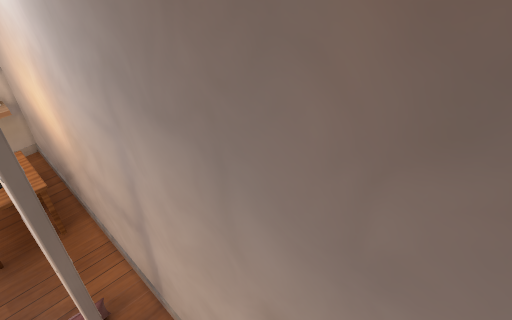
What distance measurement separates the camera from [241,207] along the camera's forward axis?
103.0 cm

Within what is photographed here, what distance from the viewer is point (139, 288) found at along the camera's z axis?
103.11 inches

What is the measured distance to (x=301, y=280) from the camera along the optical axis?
967 mm

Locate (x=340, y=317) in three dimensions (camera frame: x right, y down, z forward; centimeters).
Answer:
(21.6, 40.2, 90.7)

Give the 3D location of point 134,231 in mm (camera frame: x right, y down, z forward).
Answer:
(-753, 443, 2202)

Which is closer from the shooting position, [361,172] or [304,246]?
[361,172]

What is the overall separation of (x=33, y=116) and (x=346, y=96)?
3.235 meters

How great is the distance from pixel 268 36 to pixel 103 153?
1.514 meters

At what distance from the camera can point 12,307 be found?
2482mm

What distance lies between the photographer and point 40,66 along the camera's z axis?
2053mm

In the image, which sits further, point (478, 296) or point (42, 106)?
point (42, 106)

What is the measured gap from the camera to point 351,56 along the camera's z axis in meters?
0.546

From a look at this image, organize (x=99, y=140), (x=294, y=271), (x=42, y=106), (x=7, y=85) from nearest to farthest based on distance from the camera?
1. (x=294, y=271)
2. (x=99, y=140)
3. (x=42, y=106)
4. (x=7, y=85)

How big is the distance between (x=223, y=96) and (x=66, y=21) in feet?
3.128

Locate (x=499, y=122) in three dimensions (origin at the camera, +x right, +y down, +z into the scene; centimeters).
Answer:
(29.9, -4.6, 43.7)

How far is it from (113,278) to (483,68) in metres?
2.805

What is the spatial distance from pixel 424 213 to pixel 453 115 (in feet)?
0.590

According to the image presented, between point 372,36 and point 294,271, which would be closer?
point 372,36

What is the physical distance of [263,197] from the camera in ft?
3.010

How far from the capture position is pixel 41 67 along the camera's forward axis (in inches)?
80.55

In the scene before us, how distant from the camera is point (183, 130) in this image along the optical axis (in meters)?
1.080

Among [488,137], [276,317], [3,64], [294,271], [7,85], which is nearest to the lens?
[488,137]

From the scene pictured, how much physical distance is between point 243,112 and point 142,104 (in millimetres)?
548
